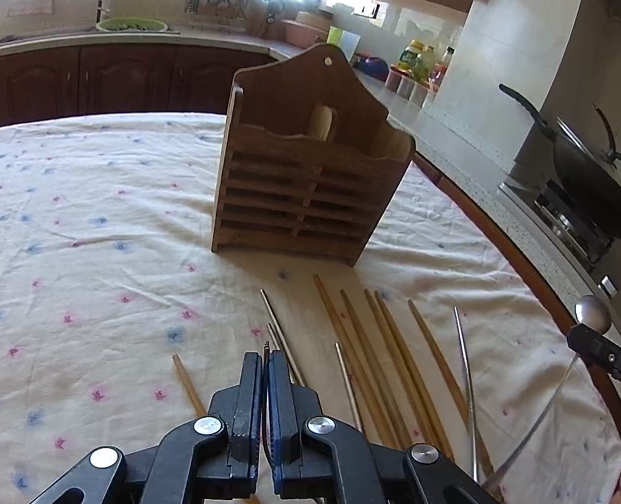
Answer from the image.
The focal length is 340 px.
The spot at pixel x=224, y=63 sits 1.12m from the camera.
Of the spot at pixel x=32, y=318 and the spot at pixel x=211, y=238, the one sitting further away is the spot at pixel x=211, y=238.
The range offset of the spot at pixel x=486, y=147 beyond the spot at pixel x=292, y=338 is 0.58m.
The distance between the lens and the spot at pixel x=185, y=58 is 1.03m.
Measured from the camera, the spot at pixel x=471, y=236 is 0.50m away.
